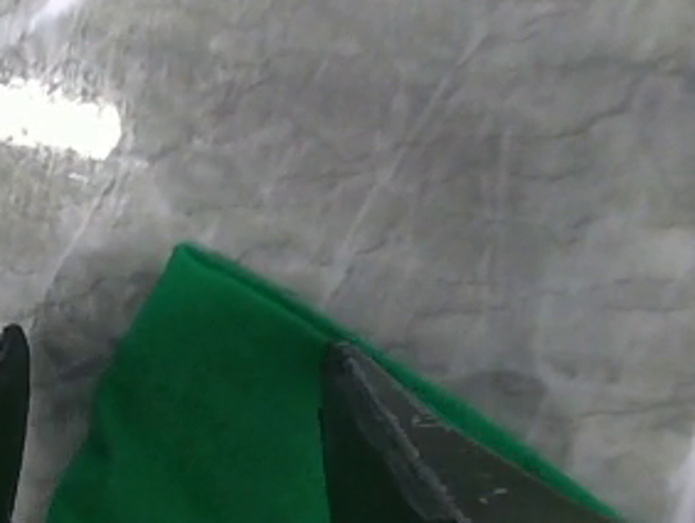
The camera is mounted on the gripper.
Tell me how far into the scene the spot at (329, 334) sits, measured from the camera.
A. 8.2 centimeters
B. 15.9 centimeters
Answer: B
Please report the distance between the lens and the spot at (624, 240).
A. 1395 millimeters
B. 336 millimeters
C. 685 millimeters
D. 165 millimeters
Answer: D
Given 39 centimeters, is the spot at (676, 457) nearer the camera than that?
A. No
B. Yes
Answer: B
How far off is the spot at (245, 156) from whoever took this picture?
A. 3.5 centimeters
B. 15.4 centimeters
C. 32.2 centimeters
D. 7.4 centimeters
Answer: B
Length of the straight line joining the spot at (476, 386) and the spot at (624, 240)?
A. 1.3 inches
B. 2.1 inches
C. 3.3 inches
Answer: A
